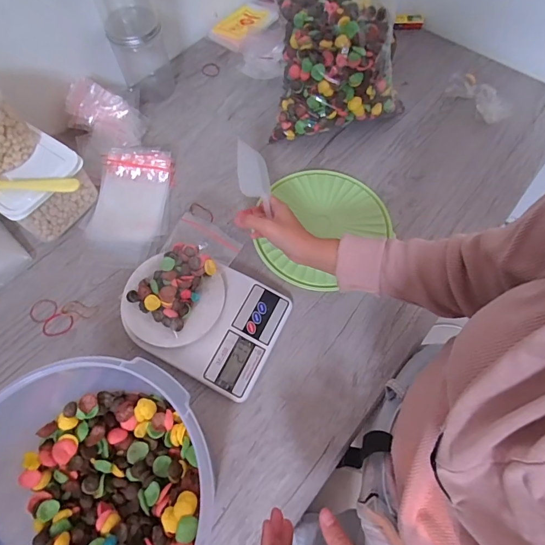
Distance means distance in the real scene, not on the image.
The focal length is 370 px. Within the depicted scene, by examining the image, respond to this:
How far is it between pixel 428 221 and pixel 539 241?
32.5cm

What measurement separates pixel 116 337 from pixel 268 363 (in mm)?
210

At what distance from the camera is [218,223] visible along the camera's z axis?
574mm

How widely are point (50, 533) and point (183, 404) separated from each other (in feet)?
0.729

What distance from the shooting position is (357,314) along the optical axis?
519 mm

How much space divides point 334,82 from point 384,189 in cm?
18.6

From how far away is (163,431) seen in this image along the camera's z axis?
0.386 m

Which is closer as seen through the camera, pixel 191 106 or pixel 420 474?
pixel 420 474

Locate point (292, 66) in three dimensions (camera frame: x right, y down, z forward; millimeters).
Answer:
(30, -320, 560)

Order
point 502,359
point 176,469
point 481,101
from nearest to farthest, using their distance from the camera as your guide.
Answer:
1. point 502,359
2. point 176,469
3. point 481,101

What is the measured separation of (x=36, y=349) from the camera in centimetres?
49.9

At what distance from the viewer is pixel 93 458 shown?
377mm

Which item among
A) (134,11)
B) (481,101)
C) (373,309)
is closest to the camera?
(373,309)

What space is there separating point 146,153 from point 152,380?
418 mm

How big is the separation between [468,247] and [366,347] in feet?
0.625

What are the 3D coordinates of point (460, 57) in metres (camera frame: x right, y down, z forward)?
(0.399, -0.457, 0.774)

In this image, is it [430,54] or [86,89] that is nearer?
[86,89]

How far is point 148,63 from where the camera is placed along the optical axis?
2.270ft

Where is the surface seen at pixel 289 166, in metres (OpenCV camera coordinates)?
(0.030, -0.182, 0.627)

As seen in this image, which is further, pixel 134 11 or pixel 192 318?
pixel 134 11

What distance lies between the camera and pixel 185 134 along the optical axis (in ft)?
2.142

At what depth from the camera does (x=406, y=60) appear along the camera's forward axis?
722mm

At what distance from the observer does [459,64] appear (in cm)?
75.5
